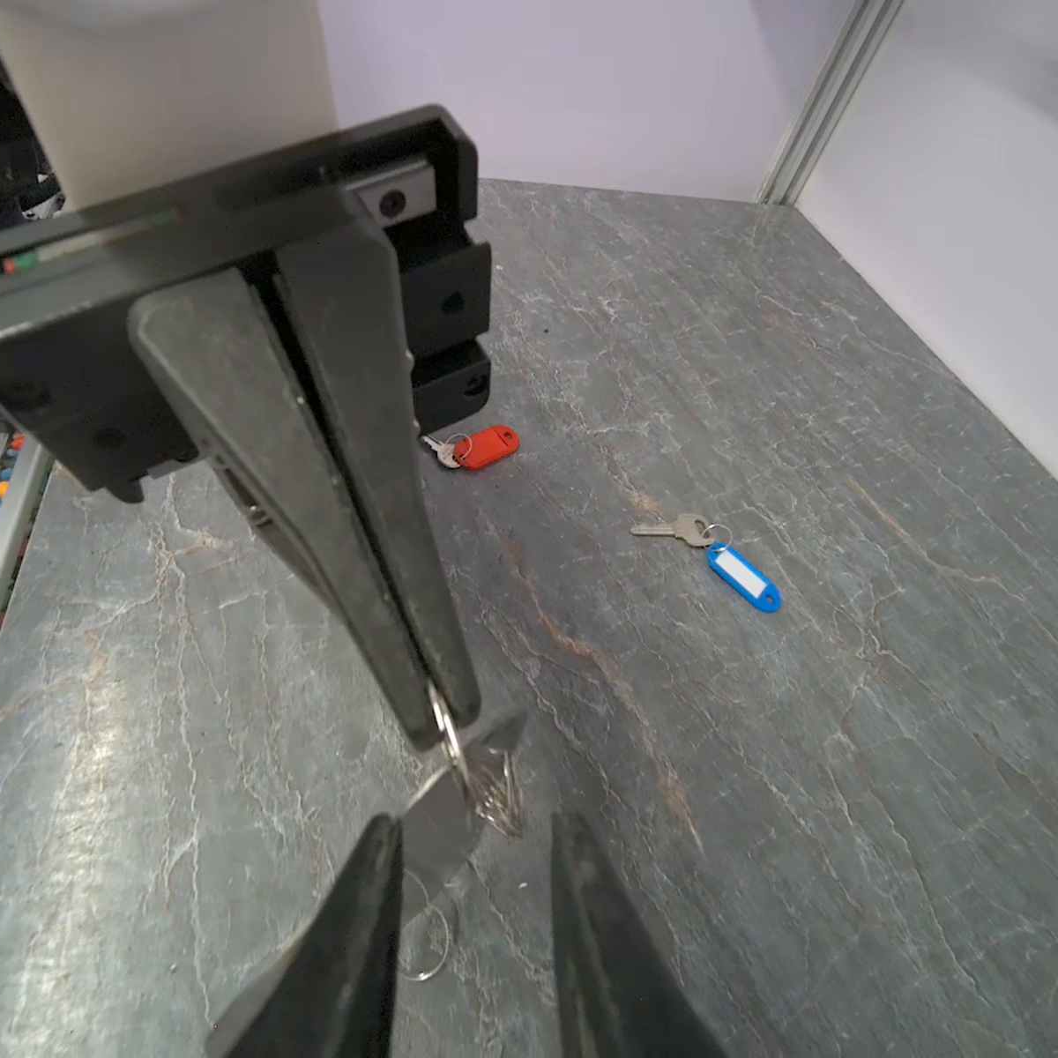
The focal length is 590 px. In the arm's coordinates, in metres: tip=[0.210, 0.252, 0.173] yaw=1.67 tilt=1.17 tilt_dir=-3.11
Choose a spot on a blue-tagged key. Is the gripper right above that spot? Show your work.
Blue-tagged key: pixel (744, 578)
Going straight down, the gripper lands at: (395, 955)
Error right in the picture ≈ 0.191 m
Error up in the picture ≈ 0.170 m
Picture right, in the arm's axes = (cos(yaw), sin(yaw)) = (cos(1.67), sin(1.67)) = (-0.099, 0.995)
Picture up, in the arm's axes = (-sin(yaw), cos(yaw)) = (-0.995, -0.099)
Move = error right × picture right + error up × picture up = 0.191 × (-0.099, 0.995) + 0.170 × (-0.995, -0.099) = (-0.188, 0.173) m
Goal = tip + move = (0.210, 0.252) + (-0.188, 0.173) = (0.022, 0.425) m
Length of the move = √((-0.188)² + 0.173²) = 0.255 m
Lined up (within 0.02 m)? 0.255 ≥ 0.02, so no
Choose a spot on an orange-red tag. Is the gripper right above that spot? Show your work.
Orange-red tag: pixel (486, 446)
Going straight down, the gripper lands at: (395, 955)
Error right in the picture ≈ 0.039 m
Error up in the picture ≈ 0.250 m
Picture right, in the arm's axes = (cos(yaw), sin(yaw)) = (cos(1.67), sin(1.67)) = (-0.099, 0.995)
Picture up, in the arm's axes = (-sin(yaw), cos(yaw)) = (-0.995, -0.099)
Move = error right × picture right + error up × picture up = 0.039 × (-0.099, 0.995) + 0.250 × (-0.995, -0.099) = (-0.253, 0.014) m
Goal = tip + move = (0.210, 0.252) + (-0.253, 0.014) = (-0.043, 0.266) m
Length of the move = √((-0.253)² + 0.014²) = 0.253 m
Lined up (within 0.02 m)? 0.253 ≥ 0.02, so no
